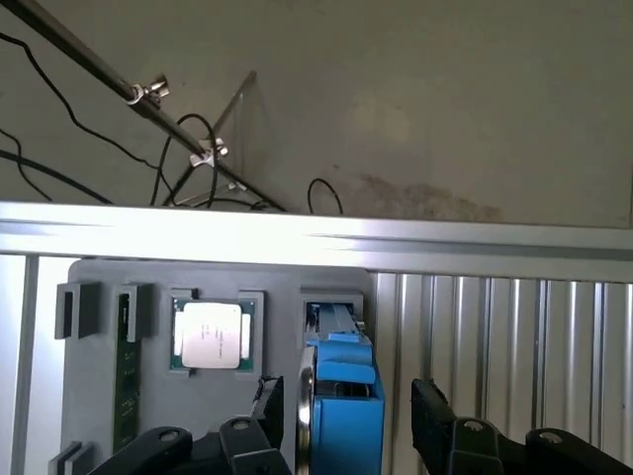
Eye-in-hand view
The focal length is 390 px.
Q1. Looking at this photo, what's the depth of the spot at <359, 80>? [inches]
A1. 44.9 inches

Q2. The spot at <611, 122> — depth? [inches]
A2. 44.8 inches

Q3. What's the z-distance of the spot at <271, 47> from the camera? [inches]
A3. 45.1 inches

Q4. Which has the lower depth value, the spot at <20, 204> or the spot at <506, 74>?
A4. the spot at <20, 204>

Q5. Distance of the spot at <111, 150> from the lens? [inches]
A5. 45.6 inches

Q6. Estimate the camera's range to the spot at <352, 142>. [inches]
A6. 44.6 inches

